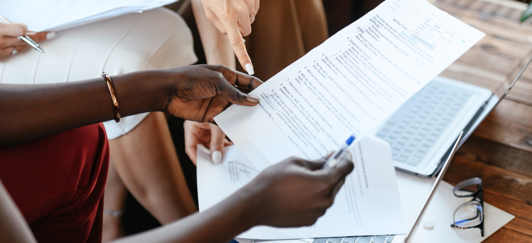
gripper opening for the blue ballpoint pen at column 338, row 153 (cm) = 0.9
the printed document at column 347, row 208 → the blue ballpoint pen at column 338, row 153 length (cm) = 12.0
